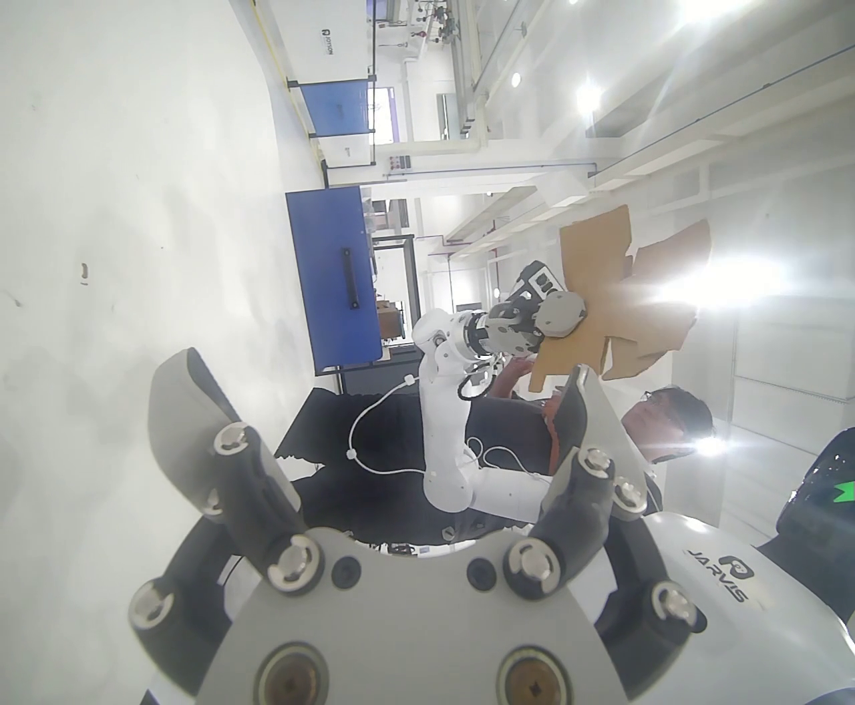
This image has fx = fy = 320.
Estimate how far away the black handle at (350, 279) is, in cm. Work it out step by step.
Real size ≈ 13.8 cm
Edge pixels: (345, 247), (355, 309)
Size in pixels = √((355 − 345)² + (309 − 247)²) = 63 px
Depth = focal length × real size ÷ size in pixels = 320 × 13.8 ÷ 63 = 70.1 cm
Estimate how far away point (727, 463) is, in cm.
416.5
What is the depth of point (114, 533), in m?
0.145
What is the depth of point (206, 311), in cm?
27.3
